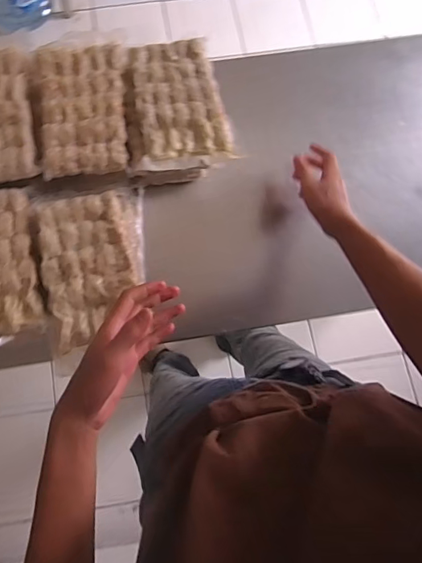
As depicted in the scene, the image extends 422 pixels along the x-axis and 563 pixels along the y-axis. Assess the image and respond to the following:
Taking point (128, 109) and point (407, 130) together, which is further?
point (407, 130)

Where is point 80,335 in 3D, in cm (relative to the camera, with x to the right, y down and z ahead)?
(-17.8, 6.6, 56.0)

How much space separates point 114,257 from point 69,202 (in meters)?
0.102

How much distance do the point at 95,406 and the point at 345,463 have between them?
235 mm

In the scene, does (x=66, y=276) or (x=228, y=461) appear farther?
(x=66, y=276)

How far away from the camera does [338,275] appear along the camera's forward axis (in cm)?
83.7

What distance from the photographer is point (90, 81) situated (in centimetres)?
55.8

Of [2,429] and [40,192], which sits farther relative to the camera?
[2,429]

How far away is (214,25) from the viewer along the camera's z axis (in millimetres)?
1539

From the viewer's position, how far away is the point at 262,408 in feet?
1.783

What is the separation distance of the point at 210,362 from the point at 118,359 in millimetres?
1151

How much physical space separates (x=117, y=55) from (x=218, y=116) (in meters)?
0.188

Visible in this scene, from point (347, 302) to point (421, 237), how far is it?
0.172m

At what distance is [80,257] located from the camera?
0.558 meters

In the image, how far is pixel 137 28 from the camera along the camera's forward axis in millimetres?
1504

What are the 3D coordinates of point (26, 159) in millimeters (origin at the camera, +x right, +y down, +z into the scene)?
(-264, -171, 533)

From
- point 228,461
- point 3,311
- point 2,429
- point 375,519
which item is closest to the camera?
point 375,519

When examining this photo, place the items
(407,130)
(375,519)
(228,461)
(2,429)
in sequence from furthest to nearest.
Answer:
(2,429) > (407,130) > (228,461) > (375,519)

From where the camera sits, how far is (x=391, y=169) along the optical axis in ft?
2.630

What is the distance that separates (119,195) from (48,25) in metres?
1.305

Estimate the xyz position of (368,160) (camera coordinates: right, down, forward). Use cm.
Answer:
(27.8, -23.0, 79.3)

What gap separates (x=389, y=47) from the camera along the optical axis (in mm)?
777

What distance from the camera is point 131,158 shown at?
594mm
